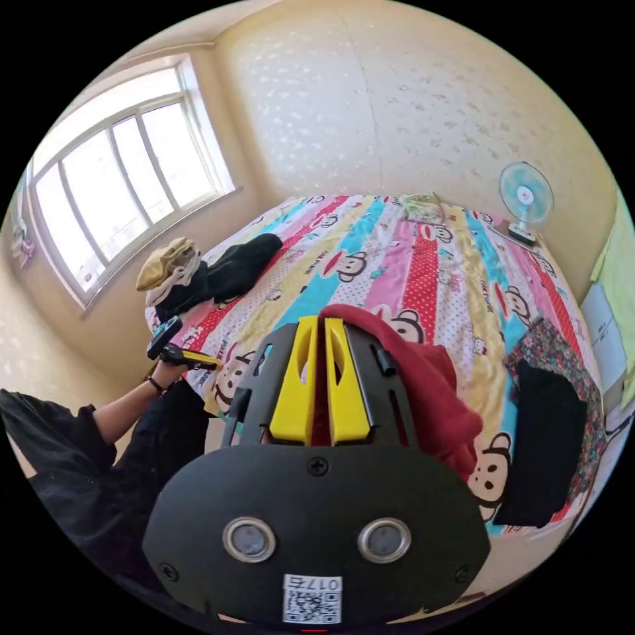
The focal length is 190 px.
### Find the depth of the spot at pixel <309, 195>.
About 1537 mm

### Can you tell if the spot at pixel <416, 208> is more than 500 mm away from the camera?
Yes

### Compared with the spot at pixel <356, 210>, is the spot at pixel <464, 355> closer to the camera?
Yes

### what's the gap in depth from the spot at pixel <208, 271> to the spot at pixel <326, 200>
About 620 mm

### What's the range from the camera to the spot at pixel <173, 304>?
About 682 mm

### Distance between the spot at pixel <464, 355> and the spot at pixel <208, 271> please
About 968 mm

